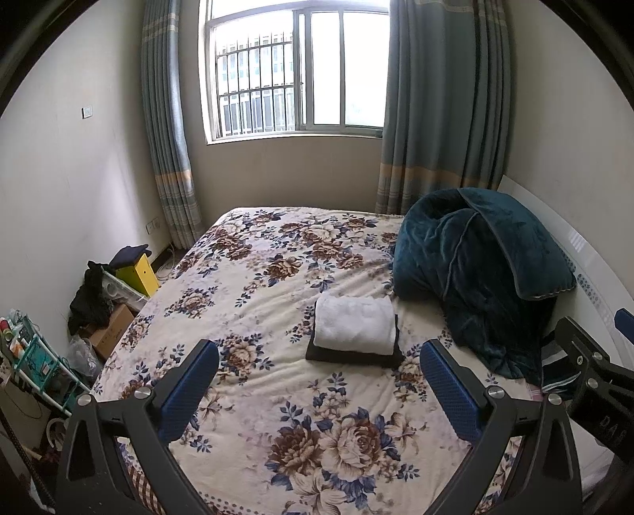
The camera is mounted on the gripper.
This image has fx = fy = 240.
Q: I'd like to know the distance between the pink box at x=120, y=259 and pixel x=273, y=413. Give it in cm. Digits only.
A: No pink box in this image.
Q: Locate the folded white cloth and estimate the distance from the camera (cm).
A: x=356, y=325, 71.4 centimetres
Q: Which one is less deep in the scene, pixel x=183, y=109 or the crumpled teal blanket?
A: crumpled teal blanket
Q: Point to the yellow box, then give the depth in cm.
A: x=143, y=273, 130.2 centimetres
